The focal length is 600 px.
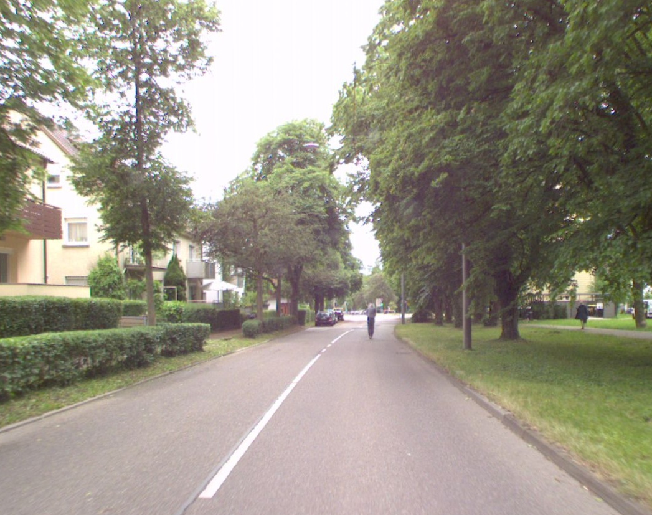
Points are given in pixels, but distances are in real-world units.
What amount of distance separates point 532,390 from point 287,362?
934 cm

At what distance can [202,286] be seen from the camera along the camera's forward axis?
150 ft

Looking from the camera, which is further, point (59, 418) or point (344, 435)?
point (59, 418)

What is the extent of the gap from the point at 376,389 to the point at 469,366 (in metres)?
3.56

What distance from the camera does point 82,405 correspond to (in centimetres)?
975

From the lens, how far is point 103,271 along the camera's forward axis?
3023cm

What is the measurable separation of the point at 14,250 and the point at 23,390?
12981 millimetres

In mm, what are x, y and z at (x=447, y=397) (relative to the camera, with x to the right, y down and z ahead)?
(2099, 2389, 10171)

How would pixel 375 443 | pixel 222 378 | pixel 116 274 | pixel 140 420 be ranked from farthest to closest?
pixel 116 274 → pixel 222 378 → pixel 140 420 → pixel 375 443

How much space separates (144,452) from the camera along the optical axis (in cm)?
636

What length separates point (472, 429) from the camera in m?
7.44

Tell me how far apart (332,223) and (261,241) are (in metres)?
21.0

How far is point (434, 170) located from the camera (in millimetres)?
13260

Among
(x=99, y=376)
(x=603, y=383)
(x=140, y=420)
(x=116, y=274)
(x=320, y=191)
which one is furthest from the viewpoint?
(x=320, y=191)

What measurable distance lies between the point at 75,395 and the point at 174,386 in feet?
7.47

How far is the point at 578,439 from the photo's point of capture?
19.5ft

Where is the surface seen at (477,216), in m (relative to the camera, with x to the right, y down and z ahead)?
(4.54, -1.18, 18.08)

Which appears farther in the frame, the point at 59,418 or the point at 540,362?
the point at 540,362

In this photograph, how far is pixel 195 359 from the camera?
59.2ft

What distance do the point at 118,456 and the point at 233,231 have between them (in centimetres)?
2684

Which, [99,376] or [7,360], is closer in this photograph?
[7,360]

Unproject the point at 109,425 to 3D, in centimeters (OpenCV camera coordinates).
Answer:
(-293, 225, 811)

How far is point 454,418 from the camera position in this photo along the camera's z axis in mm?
8105
